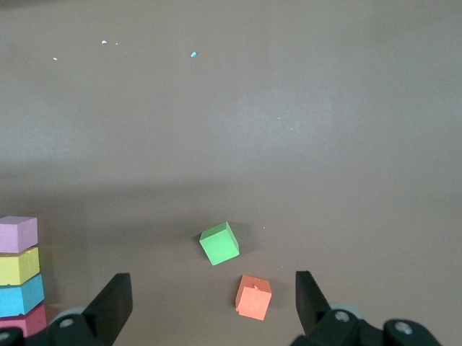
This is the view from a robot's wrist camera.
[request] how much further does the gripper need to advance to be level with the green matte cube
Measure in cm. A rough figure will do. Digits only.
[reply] 38
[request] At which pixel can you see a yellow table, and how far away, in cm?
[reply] not in frame
